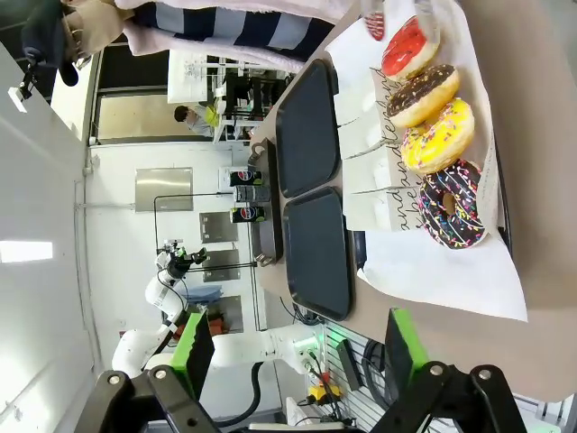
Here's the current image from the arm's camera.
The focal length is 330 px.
Operator: Find the distance between point x=18, y=170 and point x=400, y=339. Answer in inches. Number only.
Robot: 127.5
Operator: Find the distance between point x=107, y=380 and point x=489, y=76. Answer in inches. Number only.
Robot: 15.4
Operator: Find the distance between point x=437, y=199 and point x=495, y=297. Answer in inches. Number only.
Robot: 4.7
Operator: Say the depth of point x=400, y=339. Answer in inches. Number only.
Robot: 4.4
